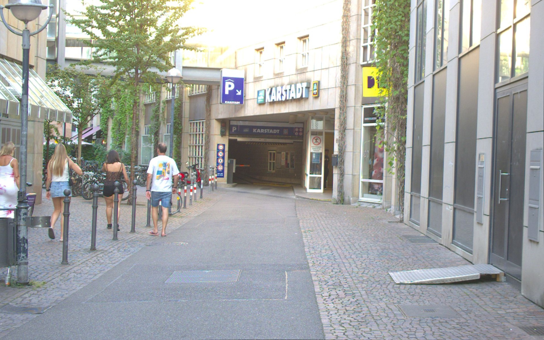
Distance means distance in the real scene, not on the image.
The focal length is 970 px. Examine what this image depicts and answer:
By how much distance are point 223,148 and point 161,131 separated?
11196mm

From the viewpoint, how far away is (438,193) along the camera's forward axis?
60.8 feet

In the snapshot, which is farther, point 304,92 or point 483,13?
point 304,92

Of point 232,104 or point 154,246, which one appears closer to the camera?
point 154,246

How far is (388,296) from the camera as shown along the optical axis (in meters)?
10.8

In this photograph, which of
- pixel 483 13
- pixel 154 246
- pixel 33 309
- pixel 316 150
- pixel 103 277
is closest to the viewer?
pixel 33 309

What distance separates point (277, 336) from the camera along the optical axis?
8312 mm

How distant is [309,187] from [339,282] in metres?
30.1

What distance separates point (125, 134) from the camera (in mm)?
66314

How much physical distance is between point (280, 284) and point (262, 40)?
30.8 metres

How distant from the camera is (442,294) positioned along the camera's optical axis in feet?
35.8

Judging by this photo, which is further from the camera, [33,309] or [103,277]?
[103,277]

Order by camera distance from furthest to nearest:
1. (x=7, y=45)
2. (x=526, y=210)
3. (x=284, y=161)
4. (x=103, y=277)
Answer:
1. (x=284, y=161)
2. (x=7, y=45)
3. (x=103, y=277)
4. (x=526, y=210)

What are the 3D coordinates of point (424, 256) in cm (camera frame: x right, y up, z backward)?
(236, -137, -1492)

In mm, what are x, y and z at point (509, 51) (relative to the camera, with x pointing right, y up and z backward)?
(3076, 1462, -12462)

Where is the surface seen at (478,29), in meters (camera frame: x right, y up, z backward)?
(3.12, 2.03, -14.51)

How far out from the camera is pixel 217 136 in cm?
4708

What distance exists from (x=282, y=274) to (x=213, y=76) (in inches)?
1240

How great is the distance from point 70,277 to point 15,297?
1.79 m

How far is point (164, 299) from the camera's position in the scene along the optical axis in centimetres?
1055

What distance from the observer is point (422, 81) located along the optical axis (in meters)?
21.7

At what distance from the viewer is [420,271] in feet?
42.9

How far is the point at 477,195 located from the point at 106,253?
5913 mm
